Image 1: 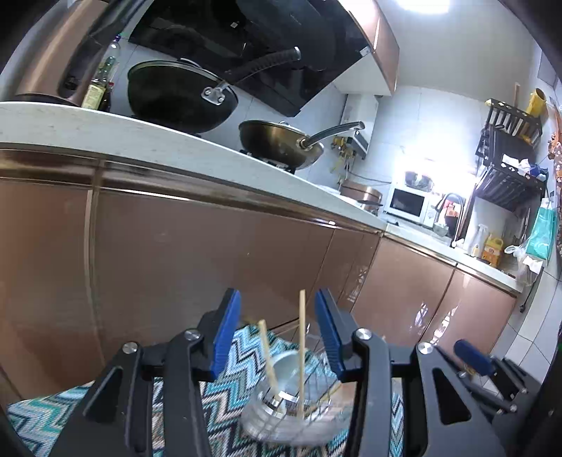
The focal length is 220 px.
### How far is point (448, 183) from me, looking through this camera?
About 1210 millimetres from the camera.

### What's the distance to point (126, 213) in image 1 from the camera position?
Around 207 millimetres.

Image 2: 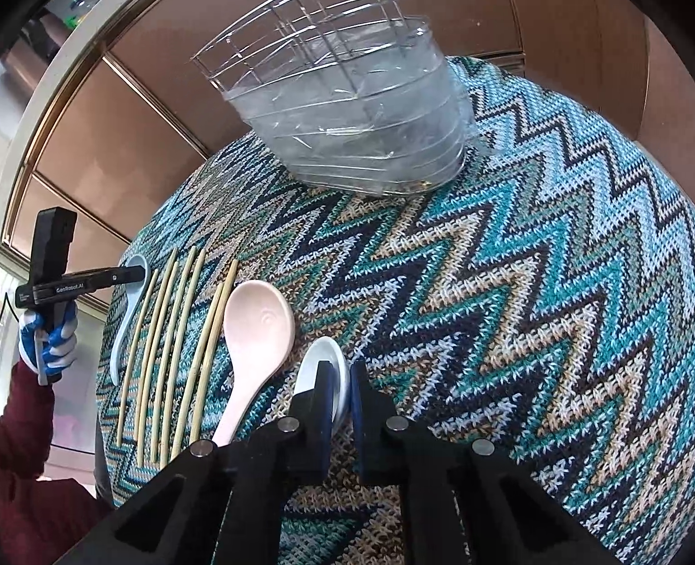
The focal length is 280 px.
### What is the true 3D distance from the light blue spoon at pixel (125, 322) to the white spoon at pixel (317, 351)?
About 269 millimetres.

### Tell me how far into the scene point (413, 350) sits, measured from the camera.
123 millimetres from the camera.

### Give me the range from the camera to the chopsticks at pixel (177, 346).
That's 184 millimetres.

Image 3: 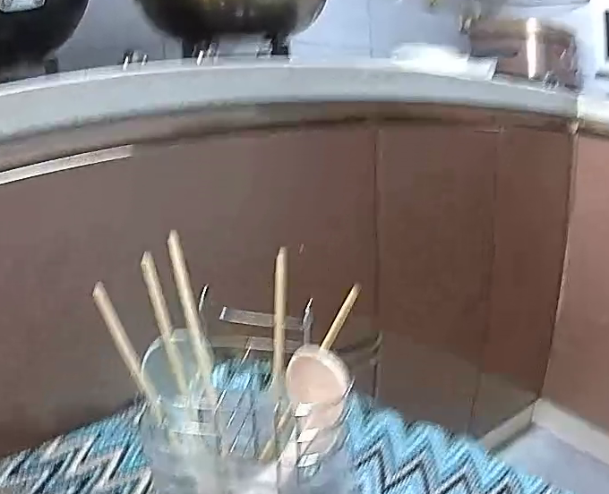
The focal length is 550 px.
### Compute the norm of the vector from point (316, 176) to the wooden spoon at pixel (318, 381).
Just about 363 millimetres.

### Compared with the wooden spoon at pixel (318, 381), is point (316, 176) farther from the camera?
Yes.

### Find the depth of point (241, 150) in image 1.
Estimated at 922 millimetres.

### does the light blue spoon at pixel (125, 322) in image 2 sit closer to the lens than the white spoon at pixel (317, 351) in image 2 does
No.

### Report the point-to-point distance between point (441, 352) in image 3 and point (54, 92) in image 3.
They're about 713 millimetres apart.

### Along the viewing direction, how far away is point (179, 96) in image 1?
353 millimetres.

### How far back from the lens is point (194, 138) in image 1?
Point (194, 138) in image 1 sits about 231 millimetres away.

